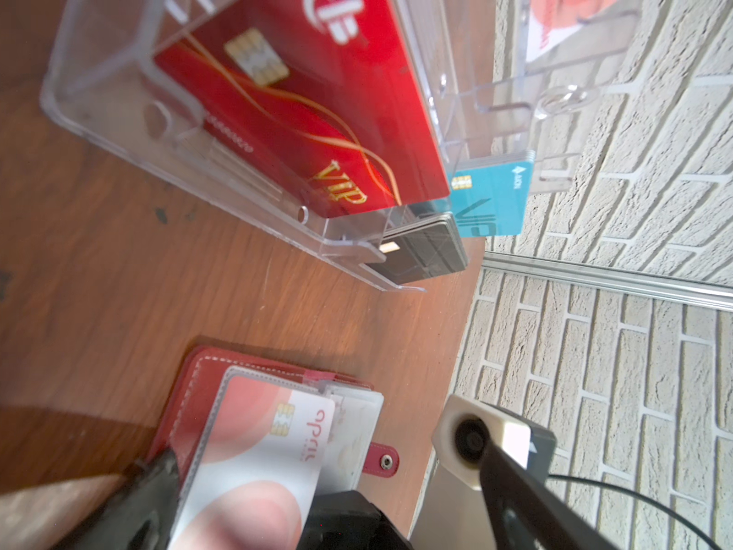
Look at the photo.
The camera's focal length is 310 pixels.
Pick the farther one: the red card at (318, 119) or the teal card at (494, 200).
the teal card
Estimate the camera's range to the card holder at (193, 390).
approx. 9 cm
What's the depth to the spot at (69, 383)?
approx. 6 cm
How far apart, point to point, are the dark card at (428, 248) and the spot at (628, 190)?
approx. 58 cm
At what distance from the camera does the dark card at (428, 248) appear?
approx. 15 cm
Estimate the distance from the camera to the spot at (183, 431).
approx. 9 cm
The spot at (513, 220) — depth?
approx. 18 cm
